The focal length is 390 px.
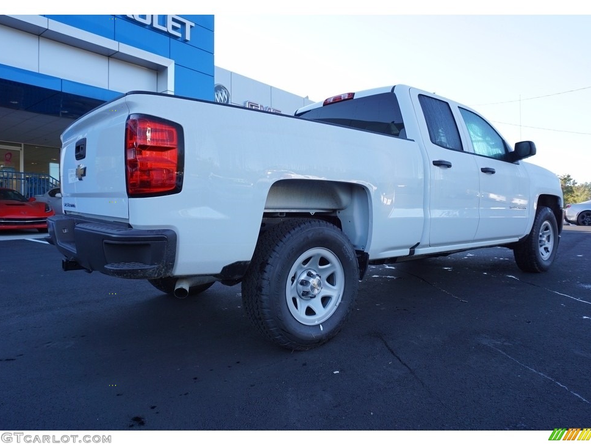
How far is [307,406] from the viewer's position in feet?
6.67

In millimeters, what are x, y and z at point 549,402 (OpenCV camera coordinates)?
(1356, 964, 2057)

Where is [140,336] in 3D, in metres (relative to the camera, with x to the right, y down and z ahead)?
(-1.20, 0.89, 3.03)

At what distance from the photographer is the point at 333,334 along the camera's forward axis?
110 inches

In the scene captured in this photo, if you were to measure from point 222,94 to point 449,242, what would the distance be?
564 inches

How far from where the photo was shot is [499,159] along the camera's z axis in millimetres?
4422

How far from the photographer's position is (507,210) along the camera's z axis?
444 centimetres

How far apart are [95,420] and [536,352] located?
2798 mm

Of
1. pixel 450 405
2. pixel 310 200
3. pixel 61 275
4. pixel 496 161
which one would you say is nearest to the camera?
pixel 450 405

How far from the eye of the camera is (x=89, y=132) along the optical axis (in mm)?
2674

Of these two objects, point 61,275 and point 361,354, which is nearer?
point 361,354

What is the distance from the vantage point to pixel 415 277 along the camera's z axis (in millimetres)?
5155

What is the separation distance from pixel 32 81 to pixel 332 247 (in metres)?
11.3

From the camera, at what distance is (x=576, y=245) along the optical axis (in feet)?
28.6

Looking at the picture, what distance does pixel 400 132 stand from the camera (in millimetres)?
3528

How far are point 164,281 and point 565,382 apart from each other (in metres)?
2.97

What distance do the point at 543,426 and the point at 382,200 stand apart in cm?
172

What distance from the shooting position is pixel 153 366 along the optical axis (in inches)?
99.2

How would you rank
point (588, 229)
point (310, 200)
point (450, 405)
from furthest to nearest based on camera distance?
point (588, 229), point (310, 200), point (450, 405)

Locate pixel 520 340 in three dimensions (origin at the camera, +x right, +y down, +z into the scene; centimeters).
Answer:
(172, 90, 294)

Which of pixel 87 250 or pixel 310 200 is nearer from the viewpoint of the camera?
pixel 87 250

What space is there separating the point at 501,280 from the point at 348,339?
3.09m
